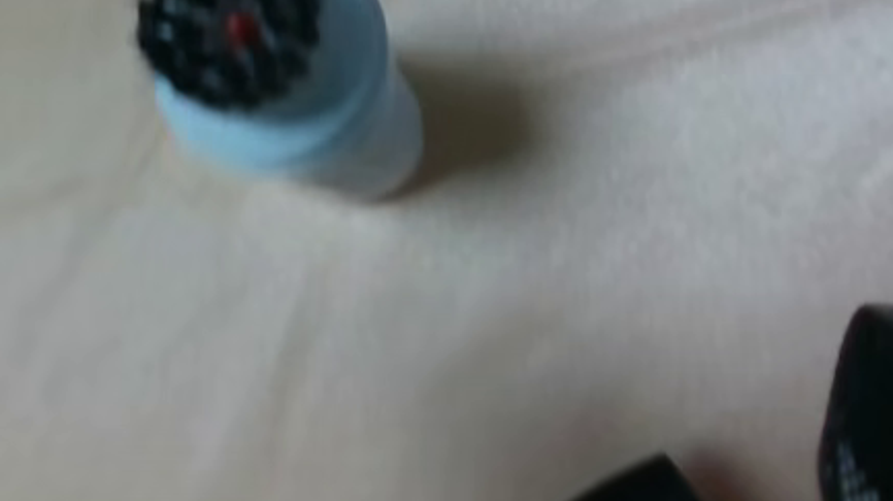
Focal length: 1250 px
How far apart are the fingertips and the bottle at 328,120 (cm)?
7.6 cm away.
